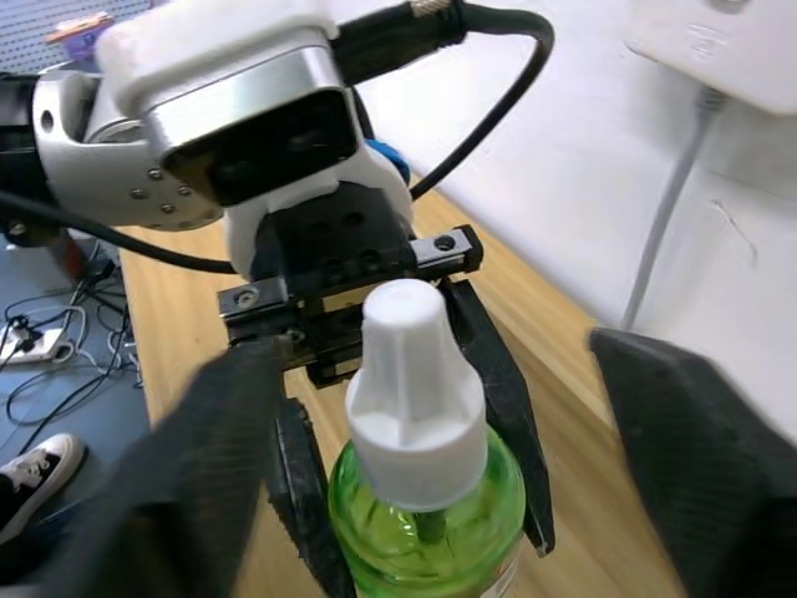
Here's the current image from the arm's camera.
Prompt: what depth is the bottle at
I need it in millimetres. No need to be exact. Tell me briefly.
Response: 92 mm from the camera.

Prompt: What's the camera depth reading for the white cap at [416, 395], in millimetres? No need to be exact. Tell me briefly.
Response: It's about 83 mm away.

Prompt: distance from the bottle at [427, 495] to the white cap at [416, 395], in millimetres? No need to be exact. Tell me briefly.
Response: About 23 mm apart.

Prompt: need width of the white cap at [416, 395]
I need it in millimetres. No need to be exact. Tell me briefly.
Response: About 25 mm, judging by the image.

